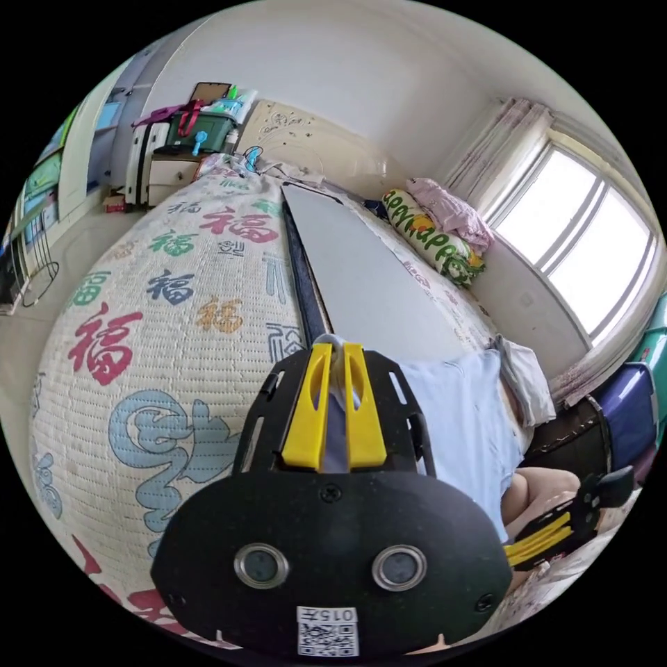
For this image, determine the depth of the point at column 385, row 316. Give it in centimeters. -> 51.8
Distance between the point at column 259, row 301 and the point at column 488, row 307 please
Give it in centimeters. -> 212.5
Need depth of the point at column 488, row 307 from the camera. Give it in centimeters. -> 162.3
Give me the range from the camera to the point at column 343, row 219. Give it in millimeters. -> 1030
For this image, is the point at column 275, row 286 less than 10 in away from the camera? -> No
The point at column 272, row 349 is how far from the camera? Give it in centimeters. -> 31.2
